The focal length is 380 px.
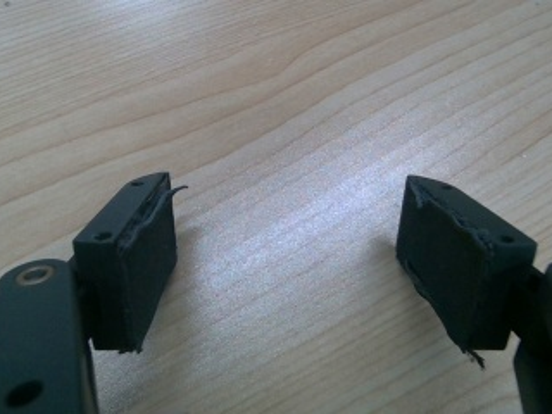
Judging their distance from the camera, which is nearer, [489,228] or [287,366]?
[489,228]

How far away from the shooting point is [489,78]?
14.1 centimetres

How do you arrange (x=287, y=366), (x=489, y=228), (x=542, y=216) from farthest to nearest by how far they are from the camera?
(x=542, y=216) → (x=287, y=366) → (x=489, y=228)

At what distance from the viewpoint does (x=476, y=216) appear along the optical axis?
0.242ft

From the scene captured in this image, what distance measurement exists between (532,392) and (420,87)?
0.105 metres

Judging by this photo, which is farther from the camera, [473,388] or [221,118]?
[221,118]

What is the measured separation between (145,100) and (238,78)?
0.111 feet

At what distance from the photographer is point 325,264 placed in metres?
0.105

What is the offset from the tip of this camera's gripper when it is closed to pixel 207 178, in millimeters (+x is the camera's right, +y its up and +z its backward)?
(-22, 4, -7)

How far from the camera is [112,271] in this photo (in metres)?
0.065

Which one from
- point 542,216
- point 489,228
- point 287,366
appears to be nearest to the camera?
point 489,228

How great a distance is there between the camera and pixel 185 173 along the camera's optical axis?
0.379 feet

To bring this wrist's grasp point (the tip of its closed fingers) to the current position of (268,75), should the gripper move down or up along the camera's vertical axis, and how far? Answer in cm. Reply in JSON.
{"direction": "up", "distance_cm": 4.3}

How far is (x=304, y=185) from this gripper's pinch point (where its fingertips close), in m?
0.011

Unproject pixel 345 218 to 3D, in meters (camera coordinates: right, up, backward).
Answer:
(0.020, -0.003, -0.112)

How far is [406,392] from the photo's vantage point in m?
0.091

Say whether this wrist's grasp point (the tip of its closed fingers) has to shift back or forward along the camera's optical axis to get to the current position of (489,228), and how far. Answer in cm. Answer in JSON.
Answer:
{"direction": "back", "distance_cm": 3.8}

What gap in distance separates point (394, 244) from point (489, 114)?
0.210 ft

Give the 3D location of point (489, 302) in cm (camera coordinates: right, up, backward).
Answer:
(3.9, -1.7, -6.9)

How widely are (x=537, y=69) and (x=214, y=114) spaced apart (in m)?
0.123

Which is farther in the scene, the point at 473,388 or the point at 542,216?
the point at 542,216

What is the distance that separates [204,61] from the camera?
137 millimetres

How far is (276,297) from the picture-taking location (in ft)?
0.328

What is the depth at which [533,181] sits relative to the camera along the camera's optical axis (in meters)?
0.121

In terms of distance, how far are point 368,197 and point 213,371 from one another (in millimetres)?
66

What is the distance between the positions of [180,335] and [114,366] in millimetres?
17

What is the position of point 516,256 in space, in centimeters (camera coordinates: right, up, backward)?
(4.1, -0.8, -6.5)
